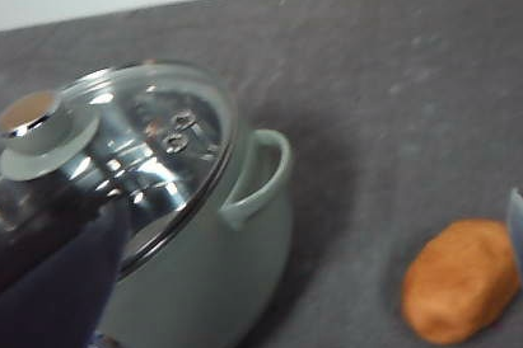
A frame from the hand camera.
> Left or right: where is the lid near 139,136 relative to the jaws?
Pretty sure it's left.
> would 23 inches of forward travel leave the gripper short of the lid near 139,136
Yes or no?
No
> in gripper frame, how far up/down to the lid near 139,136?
Move the gripper 5.1 inches down.
